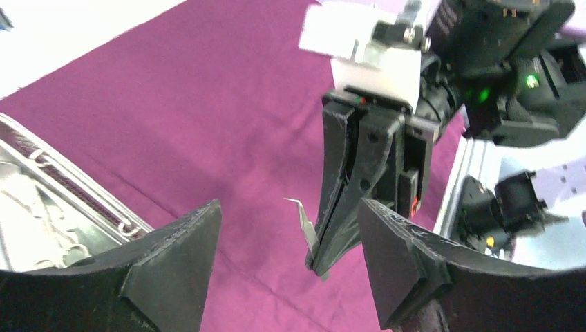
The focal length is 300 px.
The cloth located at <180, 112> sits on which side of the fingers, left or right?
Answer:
I'm going with left.
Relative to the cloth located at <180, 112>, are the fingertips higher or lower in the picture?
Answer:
The fingertips are lower in the picture.
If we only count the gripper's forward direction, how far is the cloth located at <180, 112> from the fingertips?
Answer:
26.2 cm forward.
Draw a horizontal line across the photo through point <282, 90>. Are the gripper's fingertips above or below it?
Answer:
The gripper's fingertips appear below point <282, 90> in the photo.
